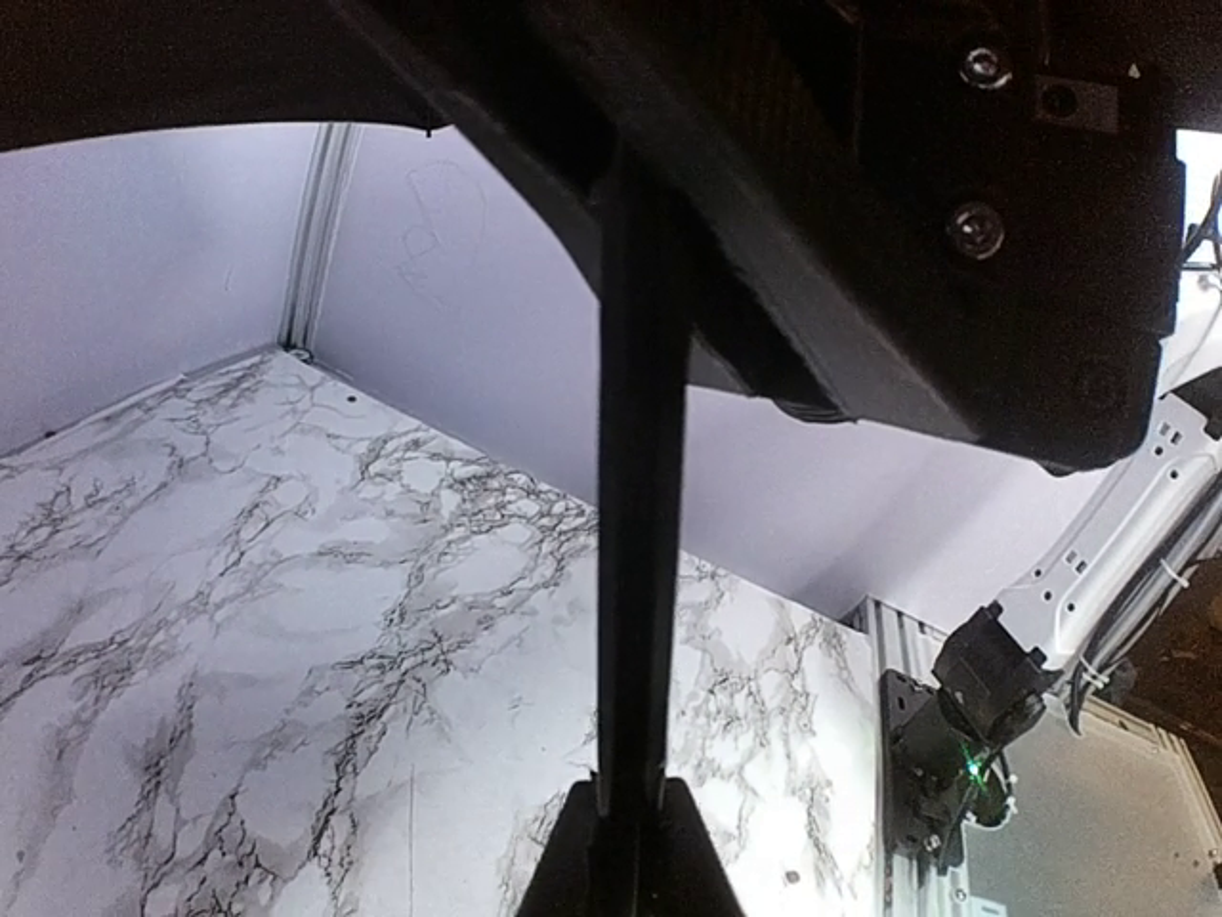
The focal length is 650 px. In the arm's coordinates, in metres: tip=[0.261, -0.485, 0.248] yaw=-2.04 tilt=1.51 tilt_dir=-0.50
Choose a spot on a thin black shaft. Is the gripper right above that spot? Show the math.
Thin black shaft: pixel (646, 329)
Going straight down, the gripper lands at: (628, 806)
Gap right in the picture: about -0.026 m (as if seen from straight overhead; perspective puts the point's pixel right of the landing spot)
Gap up in the picture: about 0.002 m
Picture right, in the arm's axes = (cos(yaw), sin(yaw)) = (cos(-2.04), sin(-2.04)) = (-0.452, -0.892)
Picture up, in the arm's axes = (-sin(yaw), cos(yaw)) = (0.892, -0.452)
Move = gap right * picture right + gap up * picture up = -0.026 * (-0.452, -0.892) + 0.002 * (0.892, -0.452) = (0.014, 0.022) m
Goal = tip + move = (0.261, -0.485) + (0.014, 0.022) = (0.275, -0.463) m
Length of the move = sqrt(0.014^2 + 0.022^2) = 0.026 m
Lined up (within 0.02 m)? 0.026 >= 0.02, so no
